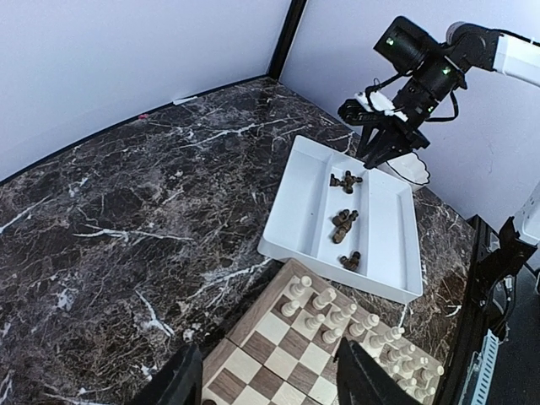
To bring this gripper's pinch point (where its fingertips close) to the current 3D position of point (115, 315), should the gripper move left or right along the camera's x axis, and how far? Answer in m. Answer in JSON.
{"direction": "left", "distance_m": 0.176}

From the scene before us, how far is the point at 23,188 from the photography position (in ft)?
1.151

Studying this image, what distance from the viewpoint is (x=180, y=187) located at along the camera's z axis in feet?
1.446

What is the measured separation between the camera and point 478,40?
251 millimetres

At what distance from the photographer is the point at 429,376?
296 millimetres

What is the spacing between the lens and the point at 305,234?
444 millimetres

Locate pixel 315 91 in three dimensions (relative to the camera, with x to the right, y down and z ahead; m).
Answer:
(0.155, -0.333, 0.807)

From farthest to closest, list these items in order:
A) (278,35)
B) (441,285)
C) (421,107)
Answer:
(278,35), (441,285), (421,107)

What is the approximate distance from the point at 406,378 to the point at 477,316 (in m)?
0.252

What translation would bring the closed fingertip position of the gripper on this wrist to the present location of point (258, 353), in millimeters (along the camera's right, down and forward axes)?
(-7, 110, 197)

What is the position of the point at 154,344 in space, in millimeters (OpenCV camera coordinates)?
(-122, 160, 286)

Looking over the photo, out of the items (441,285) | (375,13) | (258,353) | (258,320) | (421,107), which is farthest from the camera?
(375,13)

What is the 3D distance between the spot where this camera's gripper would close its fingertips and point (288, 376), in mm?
232

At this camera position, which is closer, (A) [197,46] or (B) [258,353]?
(B) [258,353]

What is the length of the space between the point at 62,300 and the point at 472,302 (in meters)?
0.673

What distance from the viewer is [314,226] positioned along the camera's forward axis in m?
0.460

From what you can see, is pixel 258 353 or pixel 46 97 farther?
pixel 46 97

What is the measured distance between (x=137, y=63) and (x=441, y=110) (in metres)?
0.690

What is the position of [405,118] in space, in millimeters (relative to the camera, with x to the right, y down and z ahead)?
(195, -116, 351)

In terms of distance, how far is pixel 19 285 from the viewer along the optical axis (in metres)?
0.267

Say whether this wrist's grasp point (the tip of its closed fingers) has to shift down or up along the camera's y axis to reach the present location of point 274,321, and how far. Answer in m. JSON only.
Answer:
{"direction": "down", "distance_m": 0.082}

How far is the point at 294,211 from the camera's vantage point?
1.538 feet

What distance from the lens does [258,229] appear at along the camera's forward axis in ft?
1.408

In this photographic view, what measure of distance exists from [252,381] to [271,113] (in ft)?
1.813

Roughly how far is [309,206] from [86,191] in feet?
1.185

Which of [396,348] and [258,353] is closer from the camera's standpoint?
[258,353]

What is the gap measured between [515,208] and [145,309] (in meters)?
0.848
